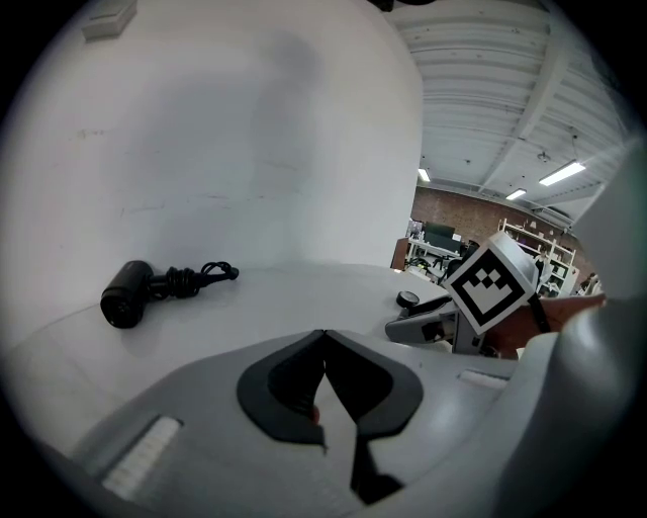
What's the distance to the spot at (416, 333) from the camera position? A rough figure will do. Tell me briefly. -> The spot at (416, 333) appears at a camera distance of 17 cm.
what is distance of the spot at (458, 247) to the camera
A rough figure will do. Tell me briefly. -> The distance from the camera to the spot at (458, 247) is 252 cm.
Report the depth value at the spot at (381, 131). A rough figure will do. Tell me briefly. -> The distance from the camera to the spot at (381, 131) is 60 cm.
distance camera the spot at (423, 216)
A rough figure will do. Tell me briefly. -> The z-distance from the camera to the spot at (423, 216) is 461 cm.
